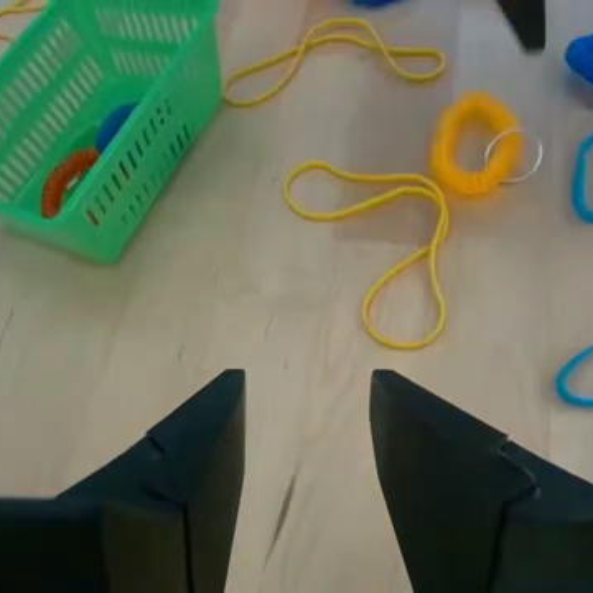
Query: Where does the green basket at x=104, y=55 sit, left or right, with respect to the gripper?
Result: left
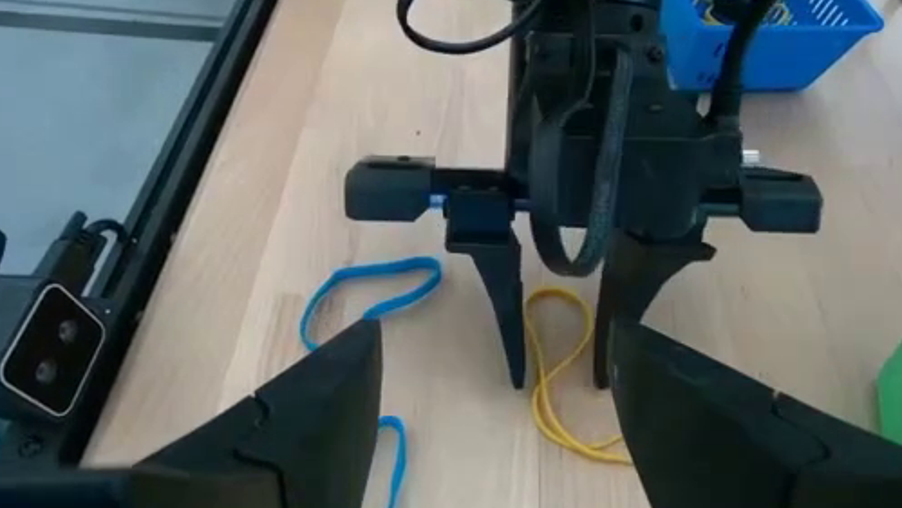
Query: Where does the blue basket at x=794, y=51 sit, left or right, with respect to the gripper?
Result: right
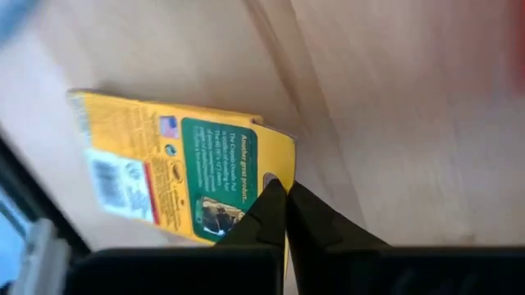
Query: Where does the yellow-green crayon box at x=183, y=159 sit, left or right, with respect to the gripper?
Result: left
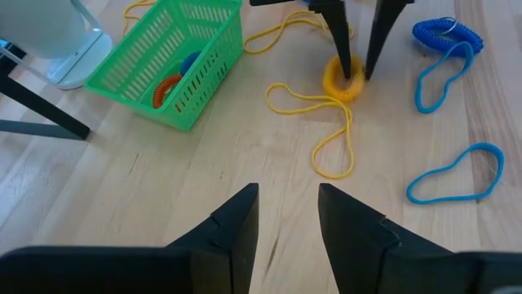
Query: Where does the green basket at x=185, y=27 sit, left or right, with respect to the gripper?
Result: left
